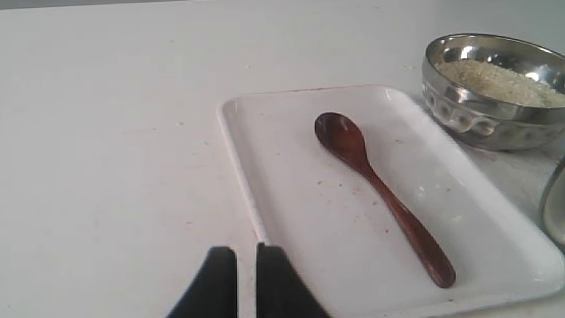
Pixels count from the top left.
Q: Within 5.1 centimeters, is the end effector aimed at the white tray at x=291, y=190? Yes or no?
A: No
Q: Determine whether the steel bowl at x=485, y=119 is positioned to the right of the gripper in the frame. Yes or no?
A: Yes
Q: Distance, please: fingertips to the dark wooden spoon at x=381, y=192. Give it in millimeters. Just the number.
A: 333
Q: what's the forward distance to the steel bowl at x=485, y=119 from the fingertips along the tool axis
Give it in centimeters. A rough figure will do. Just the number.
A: 34
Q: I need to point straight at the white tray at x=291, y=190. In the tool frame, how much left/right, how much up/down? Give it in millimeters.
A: right by 44, down by 114
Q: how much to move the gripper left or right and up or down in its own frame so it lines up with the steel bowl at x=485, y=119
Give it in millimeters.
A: right by 224, down by 65
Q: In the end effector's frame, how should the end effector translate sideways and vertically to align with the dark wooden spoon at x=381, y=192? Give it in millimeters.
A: right by 121, down by 115
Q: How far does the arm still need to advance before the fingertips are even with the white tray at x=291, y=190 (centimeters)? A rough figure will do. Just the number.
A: 29
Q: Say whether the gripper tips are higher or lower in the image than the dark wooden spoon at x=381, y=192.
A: Lower
